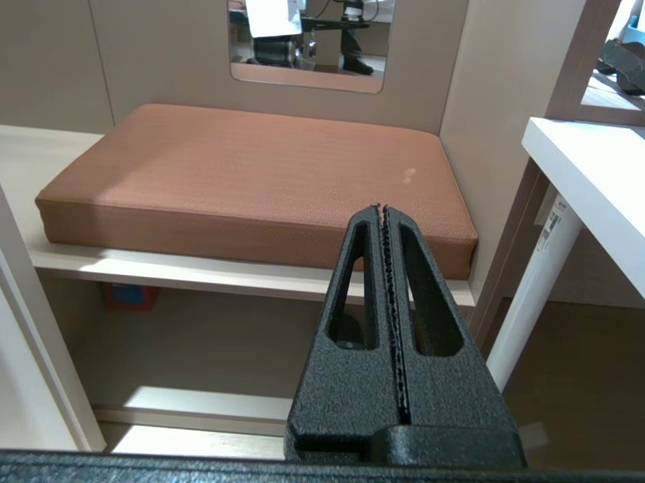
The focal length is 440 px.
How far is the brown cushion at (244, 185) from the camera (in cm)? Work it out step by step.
Real size: about 66.4 cm
Edges: (64, 169), (465, 206)
Size in the image = sqrt((465 - 64)^2 + (206 - 169)^2) = 403 px
Depth = focal length * real size / size in the image = 440 * 66.4 / 403 = 72.5 cm
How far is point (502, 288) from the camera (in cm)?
62.8
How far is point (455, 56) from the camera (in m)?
0.916
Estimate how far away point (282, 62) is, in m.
0.948
